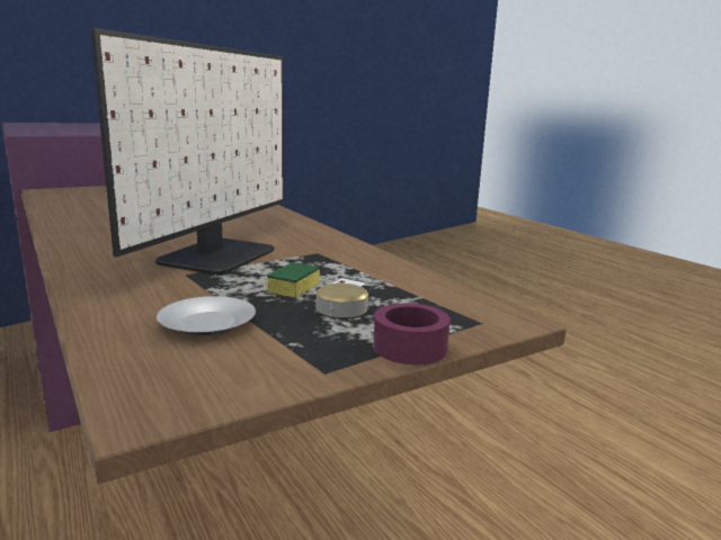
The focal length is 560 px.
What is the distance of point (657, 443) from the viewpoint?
220.2cm

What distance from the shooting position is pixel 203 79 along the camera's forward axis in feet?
3.494

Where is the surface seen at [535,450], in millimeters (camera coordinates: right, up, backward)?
(666, -688, -2130)

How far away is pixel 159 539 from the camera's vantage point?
164.5 centimetres

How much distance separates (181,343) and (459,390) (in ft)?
6.376

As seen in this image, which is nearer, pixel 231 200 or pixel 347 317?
pixel 347 317

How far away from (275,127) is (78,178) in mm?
985

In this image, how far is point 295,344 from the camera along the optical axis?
79.4 cm

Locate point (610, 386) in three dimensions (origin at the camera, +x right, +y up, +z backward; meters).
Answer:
(1.174, -0.548, -2.635)

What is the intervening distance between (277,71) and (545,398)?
188.5 centimetres

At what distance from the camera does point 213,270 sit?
1078 millimetres

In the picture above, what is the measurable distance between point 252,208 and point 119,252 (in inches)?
16.23

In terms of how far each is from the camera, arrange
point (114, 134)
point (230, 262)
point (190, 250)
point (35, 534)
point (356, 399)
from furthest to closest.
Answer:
point (35, 534)
point (190, 250)
point (230, 262)
point (114, 134)
point (356, 399)

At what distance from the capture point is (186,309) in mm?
879

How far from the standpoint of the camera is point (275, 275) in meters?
0.984

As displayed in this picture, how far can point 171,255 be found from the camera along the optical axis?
115.7cm

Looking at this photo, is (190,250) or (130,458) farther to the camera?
(190,250)
